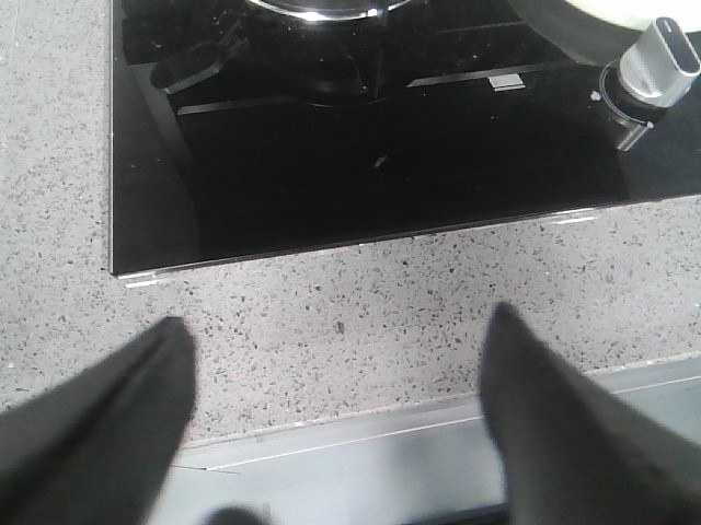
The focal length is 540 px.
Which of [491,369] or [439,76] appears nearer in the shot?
[491,369]

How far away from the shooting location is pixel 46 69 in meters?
0.327

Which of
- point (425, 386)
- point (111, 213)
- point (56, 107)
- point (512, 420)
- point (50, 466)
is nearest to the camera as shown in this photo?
point (50, 466)

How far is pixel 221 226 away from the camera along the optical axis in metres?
0.284

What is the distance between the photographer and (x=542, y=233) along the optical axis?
289 millimetres

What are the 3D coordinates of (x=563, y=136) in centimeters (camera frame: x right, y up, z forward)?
(12.2, 5.9, 31.2)

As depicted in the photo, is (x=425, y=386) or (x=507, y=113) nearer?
(x=425, y=386)

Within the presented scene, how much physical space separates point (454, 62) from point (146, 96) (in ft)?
0.611

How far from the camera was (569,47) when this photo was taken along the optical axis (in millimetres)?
340

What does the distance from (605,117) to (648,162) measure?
0.036 metres

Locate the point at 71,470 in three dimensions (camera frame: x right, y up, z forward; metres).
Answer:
(-0.036, -0.030, 0.070)

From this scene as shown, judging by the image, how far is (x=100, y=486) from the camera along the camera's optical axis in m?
0.077

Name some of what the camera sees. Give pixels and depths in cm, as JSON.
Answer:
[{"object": "speckled stone tabletop", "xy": [363, 305], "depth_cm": 27.0}]

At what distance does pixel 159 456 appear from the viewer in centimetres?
9.6

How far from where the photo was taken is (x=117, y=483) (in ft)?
0.270

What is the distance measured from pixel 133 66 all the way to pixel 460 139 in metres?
0.201

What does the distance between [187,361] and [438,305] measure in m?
0.181

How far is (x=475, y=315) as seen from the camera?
0.884 ft
